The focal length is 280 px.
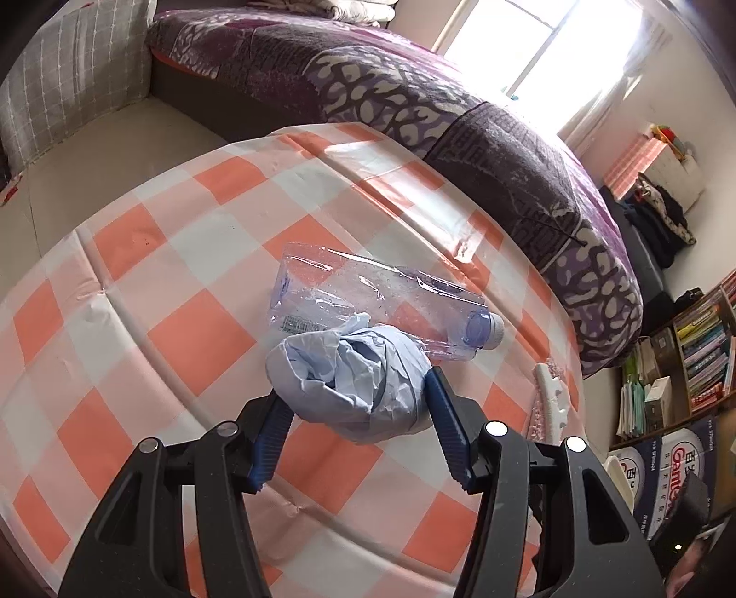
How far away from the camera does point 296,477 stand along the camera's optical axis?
14.7 centimetres

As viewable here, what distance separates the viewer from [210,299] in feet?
0.588

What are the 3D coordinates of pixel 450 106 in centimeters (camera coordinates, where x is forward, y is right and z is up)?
(36.9, 14.5, 32.9)

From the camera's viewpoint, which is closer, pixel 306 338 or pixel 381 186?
pixel 306 338

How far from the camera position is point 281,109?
18.09 inches

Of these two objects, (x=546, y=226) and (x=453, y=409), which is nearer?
(x=453, y=409)

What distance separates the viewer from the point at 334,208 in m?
0.256

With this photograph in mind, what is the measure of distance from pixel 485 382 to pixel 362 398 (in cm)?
18.0

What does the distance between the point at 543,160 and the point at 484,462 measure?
57.4cm

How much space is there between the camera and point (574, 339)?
1.152 ft

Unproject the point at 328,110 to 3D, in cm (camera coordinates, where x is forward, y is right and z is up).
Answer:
(42.3, -6.1, 35.2)

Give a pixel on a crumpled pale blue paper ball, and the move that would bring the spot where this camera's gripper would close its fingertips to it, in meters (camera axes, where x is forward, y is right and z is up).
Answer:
(350, 377), offset (-0.034, -0.004, 0.009)

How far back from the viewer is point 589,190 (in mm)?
579

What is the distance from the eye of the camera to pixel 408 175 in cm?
33.8

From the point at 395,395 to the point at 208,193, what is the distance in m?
0.233

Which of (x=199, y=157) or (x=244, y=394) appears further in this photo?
(x=199, y=157)

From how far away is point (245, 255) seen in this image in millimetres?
204

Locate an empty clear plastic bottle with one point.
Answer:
(377,306)

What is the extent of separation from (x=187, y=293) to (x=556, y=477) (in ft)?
0.728
